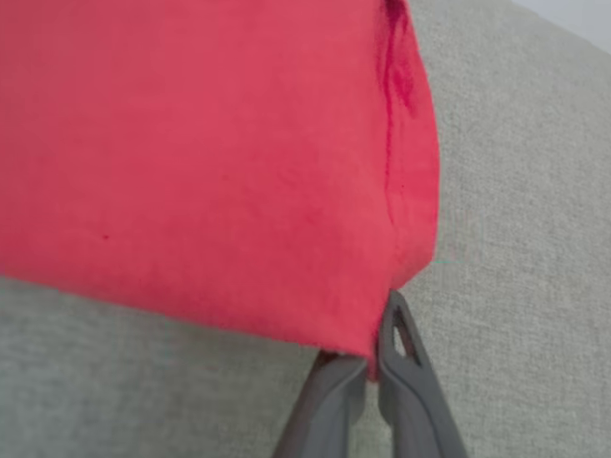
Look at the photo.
How far from the surface at (270, 116) is the surface at (100, 2)? No need to be exact. Write numbers in words.

Sixty-eight millimetres.

If I drew a straight line from the surface at (377, 102) to the surface at (411, 131), how long would it be? No need to be exact. Write numbers in words.

Seventeen millimetres.

Tell me the distance between the camera and the surface at (377, 102). No need to be exact. Write numbers in words.

One hundred fifty-seven millimetres.

what is distance of the surface at (411, 131) to the camera
No need to be exact. Write numbers in words.

One hundred fifty-three millimetres.

Let me know the depth of the surface at (108, 236). No need to be exact. Write numbers in words.

One hundred twenty millimetres.

how far between the surface at (108, 236) and the surface at (456, 384)
No need to be exact. Write numbers in words.

One hundred nine millimetres.

How far away from the viewer does the surface at (270, 116) sit? No need to be exact. Write numbers in words.

One hundred forty-three millimetres.

I want to know how far the surface at (523, 299) is from the camera. No need to be exact. Write numbers in words.

One hundred forty-two millimetres.

